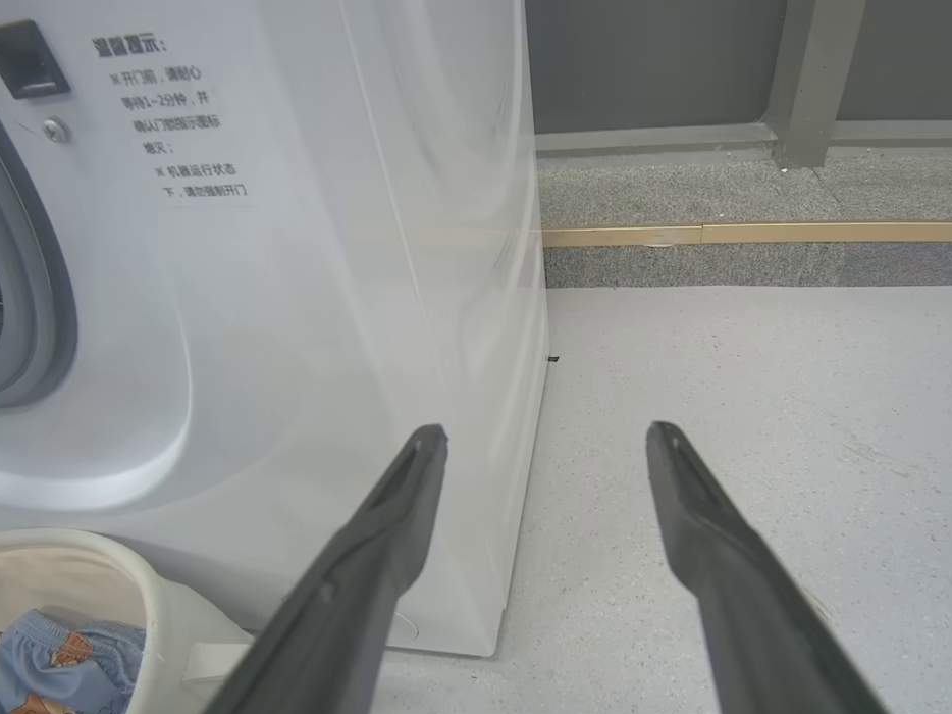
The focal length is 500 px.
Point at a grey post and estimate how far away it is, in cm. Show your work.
Location: (805, 93)
Edges: (773, 74), (843, 87)
Apparent size = √((843 − 773)² + (87 − 74)²) = 71 px
Physical size ≈ 12.6 cm
Depth = focal length × physical size / apparent size = 500 × 12.6 / 71 = 88.7 cm
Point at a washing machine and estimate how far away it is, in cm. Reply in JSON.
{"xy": [220, 271], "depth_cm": 18.1}
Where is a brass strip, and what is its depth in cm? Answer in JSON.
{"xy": [624, 236], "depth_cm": 85.9}
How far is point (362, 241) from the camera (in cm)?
18.7
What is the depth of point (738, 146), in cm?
100.5
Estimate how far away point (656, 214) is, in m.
0.876
